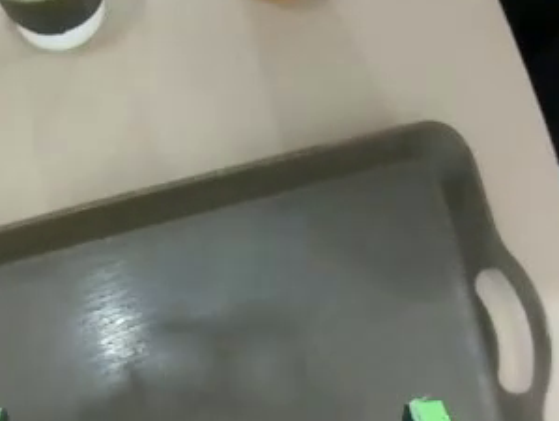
What's the distance to the dark trays @ (200, 363) from the camera position?
(A) 39.9 cm
(B) 22.1 cm
(A)
How far away does pixel (70, 77) sit from the point where this was shot?
(A) 41.7 cm
(B) 112.2 cm
(C) 184.1 cm
(D) 68.4 cm
(A)
What depth does the camera see pixel (294, 143) at?
(A) 27.5 cm
(B) 43.5 cm
(C) 17.4 cm
(B)
Depth to pixel (300, 251), please.
(A) 42.0 cm
(B) 24.8 cm
(A)
From this vantage point, how far off is pixel (58, 197)?
(A) 86.7 cm
(B) 40.3 cm
(B)
Pixel (51, 45) — depth?
(A) 41.2 cm
(B) 22.3 cm
(A)
